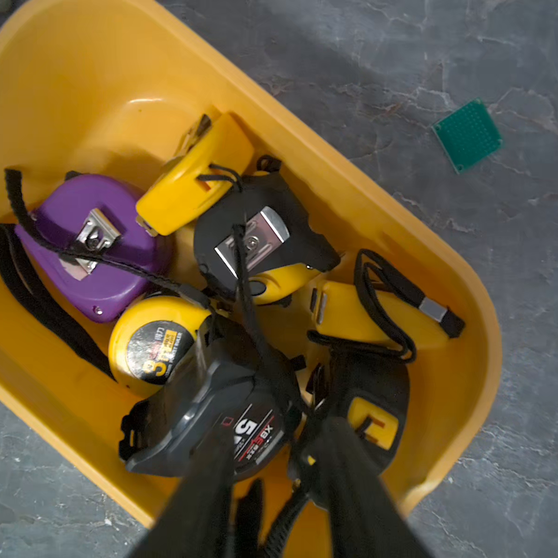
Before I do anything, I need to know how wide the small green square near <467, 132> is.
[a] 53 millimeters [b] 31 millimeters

b

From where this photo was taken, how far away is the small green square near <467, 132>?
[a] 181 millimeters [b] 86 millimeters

a

